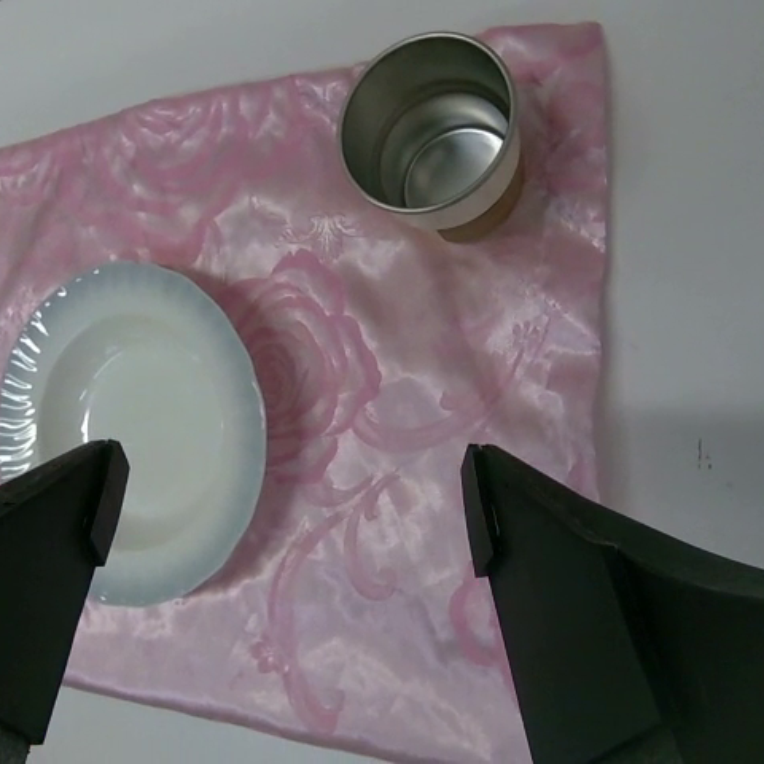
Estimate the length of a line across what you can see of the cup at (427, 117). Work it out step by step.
Physical size ≈ 8.2 cm
Edges: (421, 35), (436, 230)
Size in pixels = √((436 - 421)² + (230 - 35)²) = 196 px
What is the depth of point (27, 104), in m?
0.47
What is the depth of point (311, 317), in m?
0.36
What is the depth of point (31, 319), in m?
0.41
